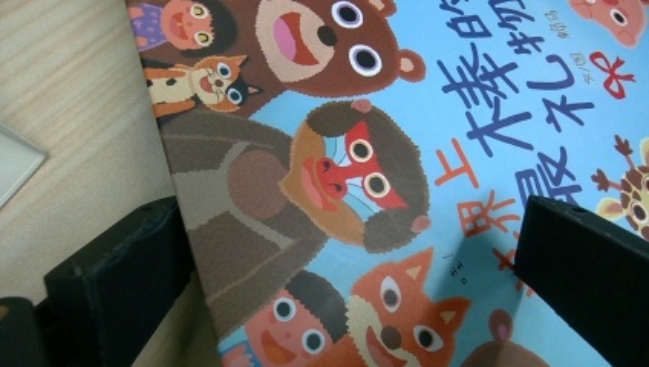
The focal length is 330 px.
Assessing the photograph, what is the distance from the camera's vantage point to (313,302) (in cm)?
7.6

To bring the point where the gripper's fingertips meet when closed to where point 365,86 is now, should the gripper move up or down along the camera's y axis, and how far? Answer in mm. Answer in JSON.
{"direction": "up", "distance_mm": 38}

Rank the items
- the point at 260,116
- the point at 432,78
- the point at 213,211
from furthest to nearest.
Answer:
the point at 432,78, the point at 260,116, the point at 213,211

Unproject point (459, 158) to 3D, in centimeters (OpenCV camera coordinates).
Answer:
(4.3, -0.8, 10.5)

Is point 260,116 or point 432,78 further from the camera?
point 432,78

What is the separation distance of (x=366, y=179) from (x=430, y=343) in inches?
1.77

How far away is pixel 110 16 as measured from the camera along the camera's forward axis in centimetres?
12.2

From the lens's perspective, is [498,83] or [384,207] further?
[498,83]

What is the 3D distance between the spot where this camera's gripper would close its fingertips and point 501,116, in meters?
0.060

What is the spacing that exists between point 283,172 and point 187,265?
33 millimetres

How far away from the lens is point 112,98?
0.113 metres

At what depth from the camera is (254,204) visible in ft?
0.264

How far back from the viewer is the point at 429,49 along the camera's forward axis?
0.116m

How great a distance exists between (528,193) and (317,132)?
0.235ft

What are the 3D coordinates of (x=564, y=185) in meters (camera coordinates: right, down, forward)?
(0.082, 0.001, 0.113)

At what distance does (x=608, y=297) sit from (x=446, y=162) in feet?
0.168

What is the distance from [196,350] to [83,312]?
0.175 feet

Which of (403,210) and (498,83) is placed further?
(498,83)

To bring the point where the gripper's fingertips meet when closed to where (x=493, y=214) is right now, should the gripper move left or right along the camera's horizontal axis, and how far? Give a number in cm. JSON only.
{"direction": "right", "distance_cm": 4.2}

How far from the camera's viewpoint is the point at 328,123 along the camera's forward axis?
9.6 centimetres

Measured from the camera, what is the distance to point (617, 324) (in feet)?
0.203

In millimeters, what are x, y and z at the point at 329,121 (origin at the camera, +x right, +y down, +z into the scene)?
(2, -18, 96)

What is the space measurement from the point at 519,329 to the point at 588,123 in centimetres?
8.8

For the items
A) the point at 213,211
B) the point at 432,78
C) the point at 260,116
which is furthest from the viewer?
the point at 432,78

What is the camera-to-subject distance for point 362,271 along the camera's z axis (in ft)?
0.259

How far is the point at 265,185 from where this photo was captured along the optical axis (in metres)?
0.084

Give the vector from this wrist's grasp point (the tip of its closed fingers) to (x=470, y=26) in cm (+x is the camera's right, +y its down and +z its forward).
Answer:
(4.7, -6.8, 1.3)
